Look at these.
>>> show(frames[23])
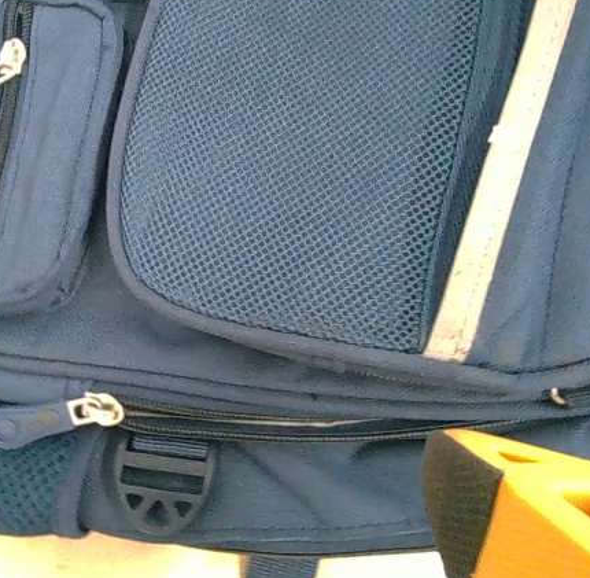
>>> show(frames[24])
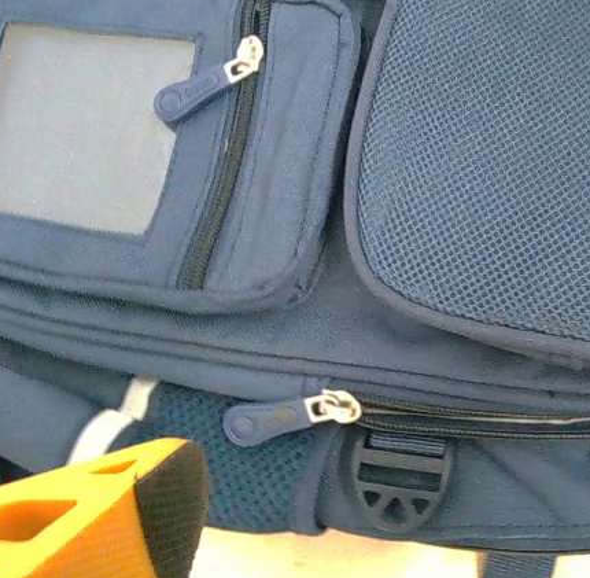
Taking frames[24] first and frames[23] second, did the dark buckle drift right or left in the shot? Left
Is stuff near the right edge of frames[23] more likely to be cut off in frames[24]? Yes
